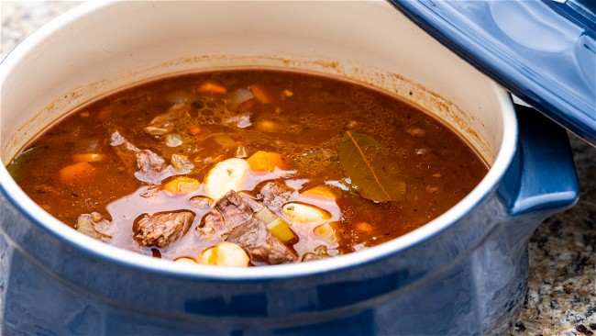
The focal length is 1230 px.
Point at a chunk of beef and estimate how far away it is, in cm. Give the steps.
Position in the image: (260, 243)
Edges: (234, 229), (294, 262)
Span in the image = sqrt((294 - 234)^2 + (262 - 229)^2) = 68 px
Physical span ≈ 2.7 cm
Distance from the camera = focal length * physical span / span in the image = 1230 * 2.7 / 68 = 48.8 cm
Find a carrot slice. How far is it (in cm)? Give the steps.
Position in the image: (266, 162)
Edges: (247, 161), (285, 162)
Span in the image = sqrt((285 - 247)^2 + (162 - 161)^2) = 38 px
Physical span ≈ 1.7 cm
Distance from the camera = focal length * physical span / span in the image = 1230 * 1.7 / 38 = 55.0 cm
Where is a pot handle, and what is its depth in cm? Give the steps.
Position in the image: (539, 169)
Edges: (532, 229), (540, 113)
Span in the image = sqrt((540 - 532)^2 + (229 - 113)^2) = 116 px
Physical span ≈ 4.5 cm
Distance from the camera = focal length * physical span / span in the image = 1230 * 4.5 / 116 = 47.7 cm
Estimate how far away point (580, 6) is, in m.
0.52
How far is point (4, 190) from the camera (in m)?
0.46
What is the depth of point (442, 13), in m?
0.50
